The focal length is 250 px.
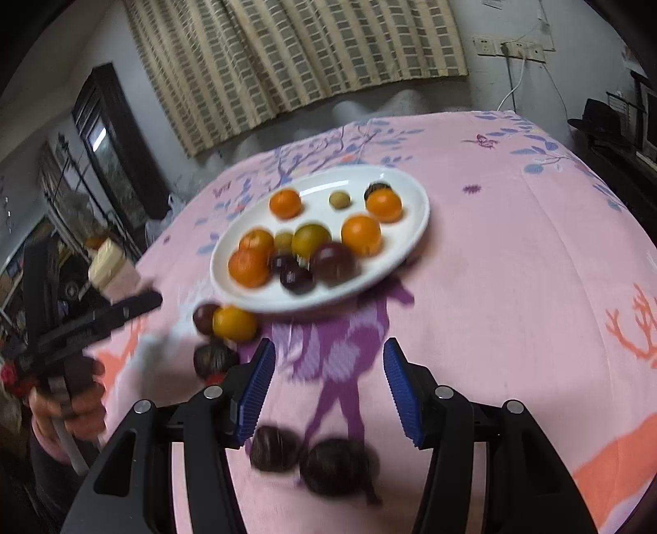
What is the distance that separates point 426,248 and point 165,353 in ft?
1.03

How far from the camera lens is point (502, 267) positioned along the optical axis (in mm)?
177

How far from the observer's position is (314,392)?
169 mm

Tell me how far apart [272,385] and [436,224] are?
21.9cm

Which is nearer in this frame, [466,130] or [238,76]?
[466,130]

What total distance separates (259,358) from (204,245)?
37.2 centimetres

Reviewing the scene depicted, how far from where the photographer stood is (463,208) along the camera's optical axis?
0.24m

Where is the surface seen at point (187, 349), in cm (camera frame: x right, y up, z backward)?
(-15.9, -7.8, -24.2)

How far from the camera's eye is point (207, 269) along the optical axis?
1.123 feet

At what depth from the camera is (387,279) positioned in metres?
0.22

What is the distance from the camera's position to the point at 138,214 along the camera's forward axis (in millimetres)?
1368

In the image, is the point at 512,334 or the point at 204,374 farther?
the point at 204,374

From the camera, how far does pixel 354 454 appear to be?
11.4cm

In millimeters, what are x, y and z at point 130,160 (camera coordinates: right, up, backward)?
(-1238, 742, -1072)

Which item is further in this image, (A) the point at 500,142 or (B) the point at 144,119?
(B) the point at 144,119

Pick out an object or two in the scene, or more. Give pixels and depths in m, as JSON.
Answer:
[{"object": "yellow-orange fruit", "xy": [234, 325], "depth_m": 0.205}, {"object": "white oval plate", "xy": [415, 230], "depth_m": 0.210}]

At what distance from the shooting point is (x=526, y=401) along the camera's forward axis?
106 mm

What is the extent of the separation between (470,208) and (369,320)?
0.17m
